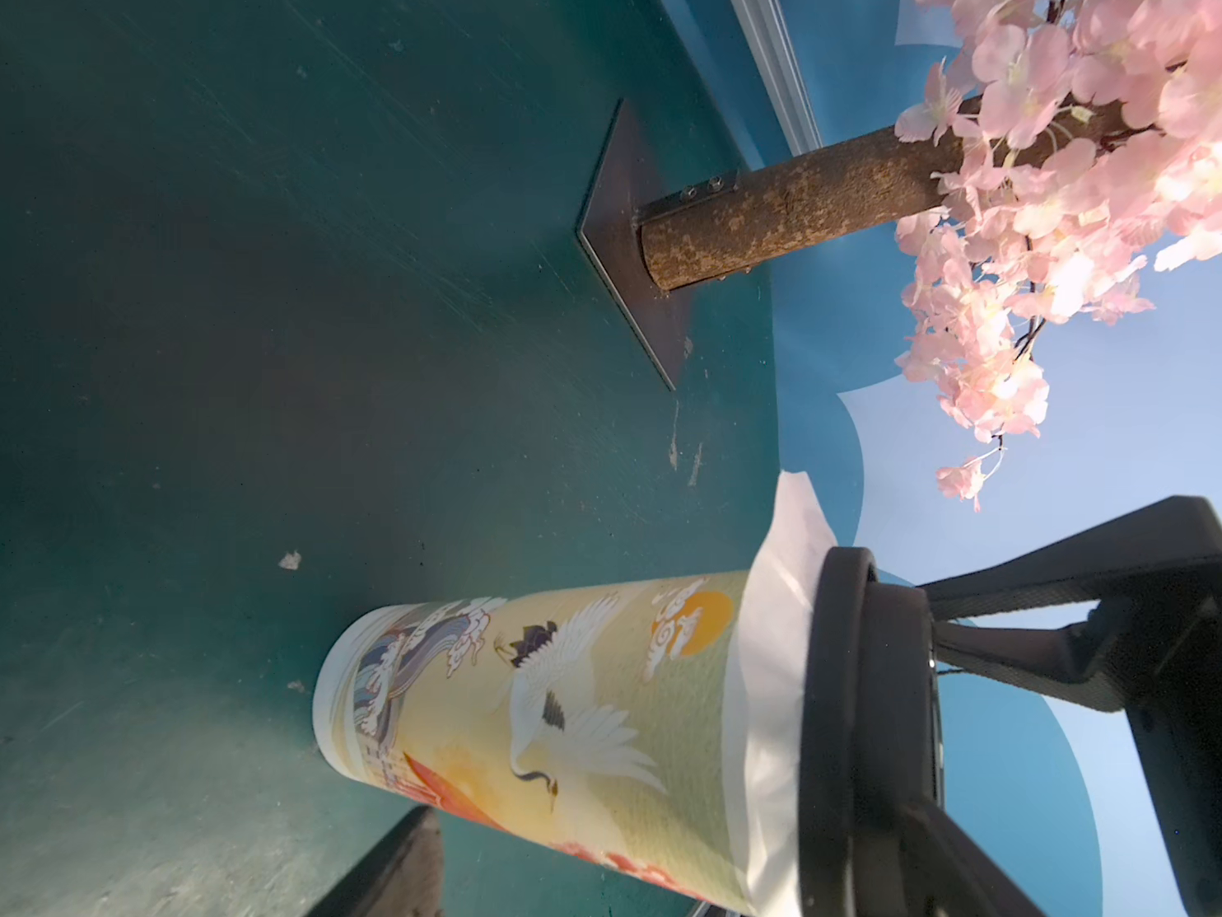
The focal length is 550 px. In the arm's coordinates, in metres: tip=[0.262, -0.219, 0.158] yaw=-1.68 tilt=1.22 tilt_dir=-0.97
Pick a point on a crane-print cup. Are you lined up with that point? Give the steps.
Crane-print cup: at (570, 713)
Where the gripper would land, going straight down: (209, 713)
Gap right in the image ≈ 0.022 m
Gap up in the image ≈ 0.005 m
Image right, in the arm's axes = (cos(yaw), sin(yaw)) = (cos(-1.68), sin(-1.68)) = (-0.109, -0.994)
Image up, in the arm's axes = (-sin(yaw), cos(yaw)) = (0.994, -0.109)
Move = gap right × image right + gap up × image up = 0.022 × (-0.109, -0.994) + 0.005 × (0.994, -0.109) = (0.003, -0.022) m
Goal = tip + move = (0.262, -0.219) + (0.003, -0.022) = (0.265, -0.241) m
Distance to move = √(0.003² + (-0.022)²) = 0.022 m
Lined up (within 0.02 m)? 0.022 ≥ 0.02, so no
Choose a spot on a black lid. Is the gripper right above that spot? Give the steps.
Black lid: at (842, 730)
Where the gripper would land, going straight down: (209, 713)
Gap right in the image ≈ 0.018 m
Gap up in the image ≈ 0.008 m, after correcting for the viewing angle (in raw pixels, the point is below the landing spot)
Image right, in the arm's axes = (cos(yaw), sin(yaw)) = (cos(-1.68), sin(-1.68)) = (-0.109, -0.994)
Image up, in the arm's axes = (-sin(yaw), cos(yaw)) = (0.994, -0.109)
Move = gap right × image right + gap up × image up = 0.018 × (-0.109, -0.994) + 0.008 × (0.994, -0.109) = (0.006, -0.019) m
Goal = tip + move = (0.262, -0.219) + (0.006, -0.019) = (0.268, -0.238) m
Distance to move = √(0.006² + (-0.019)²) = 0.01992 m
Lined up (within 0.02 m)? 0.01992 < 0.02, so yes
